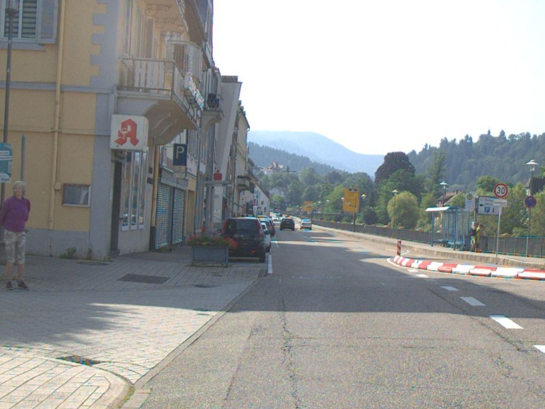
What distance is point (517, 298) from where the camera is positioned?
15.9 meters

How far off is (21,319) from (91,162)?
1090 cm

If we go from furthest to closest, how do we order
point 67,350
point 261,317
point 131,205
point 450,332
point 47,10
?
point 131,205, point 47,10, point 261,317, point 450,332, point 67,350

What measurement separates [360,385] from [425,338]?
10.4ft

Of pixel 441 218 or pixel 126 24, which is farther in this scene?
pixel 441 218

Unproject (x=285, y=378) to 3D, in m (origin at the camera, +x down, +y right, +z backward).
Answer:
(1.53, 0.12, -8.25)

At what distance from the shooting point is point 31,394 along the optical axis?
23.9 ft

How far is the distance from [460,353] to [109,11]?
15.3m

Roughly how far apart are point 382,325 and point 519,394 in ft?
14.8

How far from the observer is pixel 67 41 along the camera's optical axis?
22.4 metres

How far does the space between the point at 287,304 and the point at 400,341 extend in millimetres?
4207

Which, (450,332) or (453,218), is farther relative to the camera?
(453,218)

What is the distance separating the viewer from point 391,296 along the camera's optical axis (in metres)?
16.1

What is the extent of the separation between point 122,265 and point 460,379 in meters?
14.1

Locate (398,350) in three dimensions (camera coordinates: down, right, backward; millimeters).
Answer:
(1534, 1385, -9812)

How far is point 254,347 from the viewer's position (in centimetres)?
1001

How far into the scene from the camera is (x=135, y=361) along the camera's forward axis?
30.4 ft

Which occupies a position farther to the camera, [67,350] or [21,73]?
[21,73]

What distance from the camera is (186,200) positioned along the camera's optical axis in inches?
1753

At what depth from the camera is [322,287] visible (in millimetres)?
17933

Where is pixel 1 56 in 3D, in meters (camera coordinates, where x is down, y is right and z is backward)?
(-3.51, -6.74, -22.54)

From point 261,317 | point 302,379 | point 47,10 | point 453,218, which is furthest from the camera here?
point 453,218

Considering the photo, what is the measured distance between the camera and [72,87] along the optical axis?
73.3 feet
